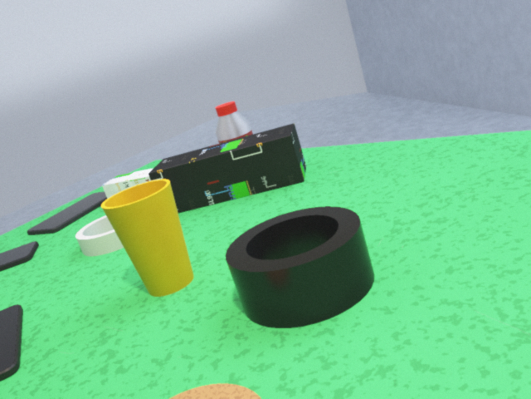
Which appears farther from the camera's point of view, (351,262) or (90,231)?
(90,231)

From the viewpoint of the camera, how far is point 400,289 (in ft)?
1.32

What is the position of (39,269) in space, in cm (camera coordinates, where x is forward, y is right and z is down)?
(70.0, -29.1, 9.0)

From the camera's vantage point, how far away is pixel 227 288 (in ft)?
1.60

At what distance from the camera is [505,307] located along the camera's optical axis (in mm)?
345

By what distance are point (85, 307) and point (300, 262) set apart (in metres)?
0.27

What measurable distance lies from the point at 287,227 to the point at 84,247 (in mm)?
334

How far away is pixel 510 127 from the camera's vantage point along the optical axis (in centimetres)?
304.1

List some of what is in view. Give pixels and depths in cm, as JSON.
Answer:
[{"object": "cup", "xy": [152, 235], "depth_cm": 48.8}]

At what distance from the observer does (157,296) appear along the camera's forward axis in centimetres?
51.5

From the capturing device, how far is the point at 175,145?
18.768 feet

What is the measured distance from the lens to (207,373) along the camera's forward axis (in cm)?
37.4

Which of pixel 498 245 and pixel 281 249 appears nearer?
pixel 498 245

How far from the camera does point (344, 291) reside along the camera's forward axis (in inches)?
15.46

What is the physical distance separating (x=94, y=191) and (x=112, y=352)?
663mm

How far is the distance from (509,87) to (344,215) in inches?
124.83

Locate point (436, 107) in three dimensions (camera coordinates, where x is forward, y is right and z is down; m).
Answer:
(3.953, 1.246, -0.667)

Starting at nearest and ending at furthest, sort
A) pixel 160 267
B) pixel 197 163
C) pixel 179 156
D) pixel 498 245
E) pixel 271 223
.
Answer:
pixel 498 245 < pixel 271 223 < pixel 160 267 < pixel 197 163 < pixel 179 156
